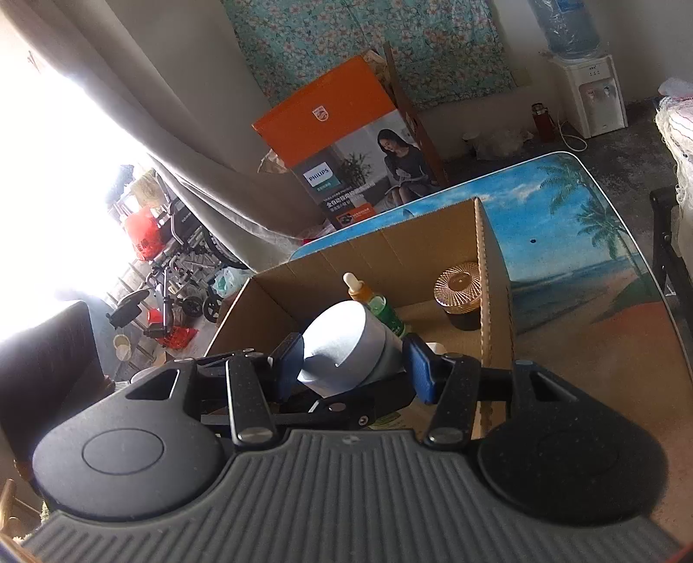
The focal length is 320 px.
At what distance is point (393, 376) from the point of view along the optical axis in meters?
0.132

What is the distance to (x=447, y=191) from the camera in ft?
1.757

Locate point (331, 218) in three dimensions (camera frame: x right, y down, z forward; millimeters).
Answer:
(-72, -185, 1250)

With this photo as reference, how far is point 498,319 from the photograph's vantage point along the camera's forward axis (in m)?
0.202

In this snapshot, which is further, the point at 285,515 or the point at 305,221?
the point at 305,221

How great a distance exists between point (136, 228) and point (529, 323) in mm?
2276

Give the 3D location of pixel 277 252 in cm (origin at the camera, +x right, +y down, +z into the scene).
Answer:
(-36.3, -6.7, 160.5)

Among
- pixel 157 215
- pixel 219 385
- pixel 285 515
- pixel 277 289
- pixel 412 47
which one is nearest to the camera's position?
pixel 285 515

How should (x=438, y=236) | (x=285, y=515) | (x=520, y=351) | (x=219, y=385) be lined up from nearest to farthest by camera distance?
(x=285, y=515) → (x=219, y=385) → (x=520, y=351) → (x=438, y=236)

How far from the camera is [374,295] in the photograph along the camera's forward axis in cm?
33.8

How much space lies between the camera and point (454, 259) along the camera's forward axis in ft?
1.065

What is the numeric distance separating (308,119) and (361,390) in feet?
3.315

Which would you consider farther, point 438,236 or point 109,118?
point 109,118

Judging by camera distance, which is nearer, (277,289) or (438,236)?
(438,236)

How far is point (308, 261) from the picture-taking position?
1.266 feet

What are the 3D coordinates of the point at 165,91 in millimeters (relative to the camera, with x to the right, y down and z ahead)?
(-814, -771, 1111)

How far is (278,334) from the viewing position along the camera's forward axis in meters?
0.445

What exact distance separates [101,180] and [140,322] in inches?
43.45

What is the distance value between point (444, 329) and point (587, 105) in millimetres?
1375

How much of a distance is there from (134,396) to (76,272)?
253.1 cm

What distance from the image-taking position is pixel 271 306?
17.63 inches

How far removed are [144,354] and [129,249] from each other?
805 mm

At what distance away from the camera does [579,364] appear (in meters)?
0.216
